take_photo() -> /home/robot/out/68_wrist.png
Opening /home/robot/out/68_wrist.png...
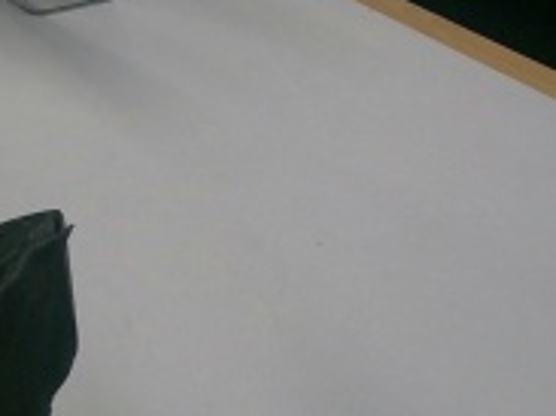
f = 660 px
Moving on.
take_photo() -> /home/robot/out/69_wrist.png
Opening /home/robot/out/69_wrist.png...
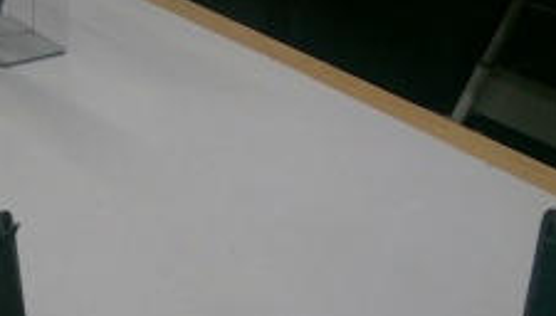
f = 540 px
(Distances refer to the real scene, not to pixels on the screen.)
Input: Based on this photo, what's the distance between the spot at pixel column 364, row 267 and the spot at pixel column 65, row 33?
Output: I get 27.1 centimeters.
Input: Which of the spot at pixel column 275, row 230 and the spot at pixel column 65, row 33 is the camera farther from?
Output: Farther: the spot at pixel column 65, row 33
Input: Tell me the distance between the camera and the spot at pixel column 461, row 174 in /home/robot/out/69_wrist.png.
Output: Somewhere near 39.8 centimeters.
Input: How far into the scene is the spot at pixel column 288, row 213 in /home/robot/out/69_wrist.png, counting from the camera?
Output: The spot at pixel column 288, row 213 in /home/robot/out/69_wrist.png sits about 29.9 centimeters away.
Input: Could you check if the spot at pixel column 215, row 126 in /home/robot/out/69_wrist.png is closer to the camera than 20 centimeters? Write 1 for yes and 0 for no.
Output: 0
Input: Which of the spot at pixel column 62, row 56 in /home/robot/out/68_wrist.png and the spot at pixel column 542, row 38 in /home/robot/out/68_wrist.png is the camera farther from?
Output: It's the spot at pixel column 542, row 38 in /home/robot/out/68_wrist.png.
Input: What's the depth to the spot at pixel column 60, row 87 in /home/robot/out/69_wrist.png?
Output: That's 35.1 centimeters.
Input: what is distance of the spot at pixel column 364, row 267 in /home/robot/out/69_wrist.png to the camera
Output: The spot at pixel column 364, row 267 in /home/robot/out/69_wrist.png sits about 27.9 centimeters away.
